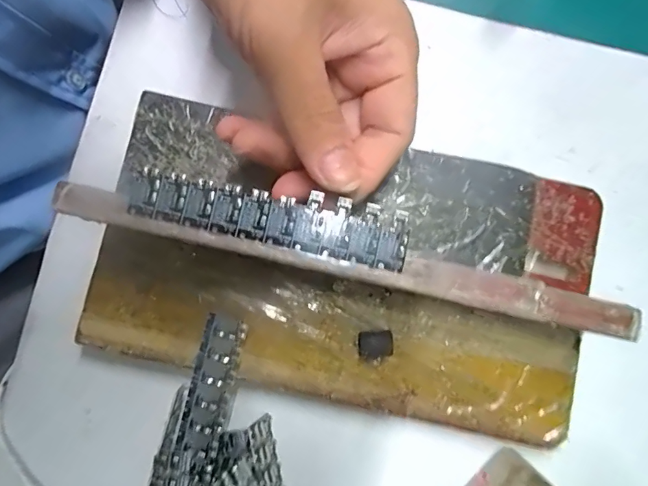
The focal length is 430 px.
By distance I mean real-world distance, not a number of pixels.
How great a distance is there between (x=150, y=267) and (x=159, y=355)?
0.139 ft

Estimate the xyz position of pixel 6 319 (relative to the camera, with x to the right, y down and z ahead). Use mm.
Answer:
(-234, 57, 316)

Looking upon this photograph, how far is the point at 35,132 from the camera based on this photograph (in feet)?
0.83

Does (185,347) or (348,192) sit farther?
(185,347)

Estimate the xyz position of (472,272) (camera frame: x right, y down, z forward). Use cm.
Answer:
(5.7, 1.1, 16.3)

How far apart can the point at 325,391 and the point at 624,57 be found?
235mm

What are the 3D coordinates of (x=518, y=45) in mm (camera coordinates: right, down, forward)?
(105, -106, 230)

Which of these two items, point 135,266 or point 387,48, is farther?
point 135,266

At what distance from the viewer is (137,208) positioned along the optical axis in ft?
0.54

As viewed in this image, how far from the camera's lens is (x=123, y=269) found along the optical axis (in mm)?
209

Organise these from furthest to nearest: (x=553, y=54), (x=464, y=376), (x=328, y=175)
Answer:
(x=553, y=54)
(x=464, y=376)
(x=328, y=175)

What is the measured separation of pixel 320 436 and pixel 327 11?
0.618 feet

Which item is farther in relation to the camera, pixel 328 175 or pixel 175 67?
pixel 175 67

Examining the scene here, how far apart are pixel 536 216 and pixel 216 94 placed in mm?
178

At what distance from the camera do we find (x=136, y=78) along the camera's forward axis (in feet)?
0.76

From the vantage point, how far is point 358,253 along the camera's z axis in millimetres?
163

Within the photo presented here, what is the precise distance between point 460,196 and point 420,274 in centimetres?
6.5

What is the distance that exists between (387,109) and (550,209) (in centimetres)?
10.2

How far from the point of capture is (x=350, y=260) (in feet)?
0.54

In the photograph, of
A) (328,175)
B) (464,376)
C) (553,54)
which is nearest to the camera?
(328,175)

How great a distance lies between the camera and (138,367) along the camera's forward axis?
0.715ft

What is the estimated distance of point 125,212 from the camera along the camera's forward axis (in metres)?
0.17

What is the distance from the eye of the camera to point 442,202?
20.8 cm
